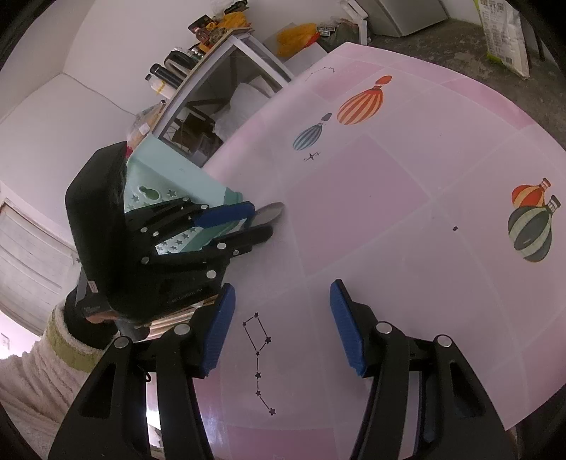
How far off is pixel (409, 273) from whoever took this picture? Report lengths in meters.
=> 0.098 meters
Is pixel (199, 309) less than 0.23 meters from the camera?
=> yep
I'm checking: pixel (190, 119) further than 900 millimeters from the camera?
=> yep
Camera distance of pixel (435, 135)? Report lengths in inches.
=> 4.6 inches
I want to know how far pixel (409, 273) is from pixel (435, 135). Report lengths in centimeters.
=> 10.4 centimeters
